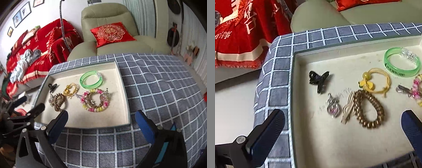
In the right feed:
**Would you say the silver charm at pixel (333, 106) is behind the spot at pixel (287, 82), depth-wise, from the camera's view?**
No.

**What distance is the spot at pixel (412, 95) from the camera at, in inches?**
~7.1 in.

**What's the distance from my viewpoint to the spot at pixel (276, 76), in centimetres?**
~26.6 cm.

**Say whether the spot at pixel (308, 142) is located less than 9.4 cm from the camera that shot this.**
No.

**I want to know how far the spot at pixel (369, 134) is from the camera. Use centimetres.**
~16.8 cm.

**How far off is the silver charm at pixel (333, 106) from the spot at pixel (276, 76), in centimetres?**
~13.1 cm.

